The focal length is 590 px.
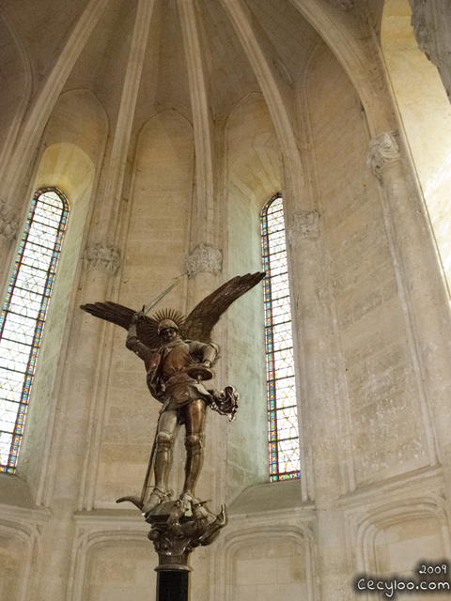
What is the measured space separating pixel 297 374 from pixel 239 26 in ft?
26.3

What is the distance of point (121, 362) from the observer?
11500 mm

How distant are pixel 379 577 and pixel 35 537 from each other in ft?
17.2

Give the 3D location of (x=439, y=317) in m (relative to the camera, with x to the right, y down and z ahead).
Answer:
(3.04, 0.25, 8.41)

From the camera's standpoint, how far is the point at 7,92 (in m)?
13.8

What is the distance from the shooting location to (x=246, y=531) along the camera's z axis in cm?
944

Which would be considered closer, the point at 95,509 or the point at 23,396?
the point at 95,509

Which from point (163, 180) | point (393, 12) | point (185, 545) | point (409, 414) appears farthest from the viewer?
point (163, 180)

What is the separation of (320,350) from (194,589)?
4293 millimetres

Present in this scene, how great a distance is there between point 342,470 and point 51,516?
15.4 feet

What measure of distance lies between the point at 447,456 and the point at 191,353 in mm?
3668

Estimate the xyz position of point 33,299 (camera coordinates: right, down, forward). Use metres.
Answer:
(-4.14, -0.03, 12.74)

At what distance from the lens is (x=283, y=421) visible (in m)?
11.3

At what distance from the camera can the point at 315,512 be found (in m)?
8.97

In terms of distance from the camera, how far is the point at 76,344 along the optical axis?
37.1ft

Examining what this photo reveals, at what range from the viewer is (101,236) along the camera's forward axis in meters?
12.8

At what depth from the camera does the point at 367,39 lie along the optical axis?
12430 mm

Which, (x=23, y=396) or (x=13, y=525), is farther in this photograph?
(x=23, y=396)

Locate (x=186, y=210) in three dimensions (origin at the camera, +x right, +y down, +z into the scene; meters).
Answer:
(-0.91, -2.10, 13.84)

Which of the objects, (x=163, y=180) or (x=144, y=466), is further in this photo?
(x=163, y=180)

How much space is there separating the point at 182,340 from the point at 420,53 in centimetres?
869

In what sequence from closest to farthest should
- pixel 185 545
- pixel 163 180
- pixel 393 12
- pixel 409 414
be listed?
pixel 185 545
pixel 409 414
pixel 393 12
pixel 163 180

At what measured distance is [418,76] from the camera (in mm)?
11430
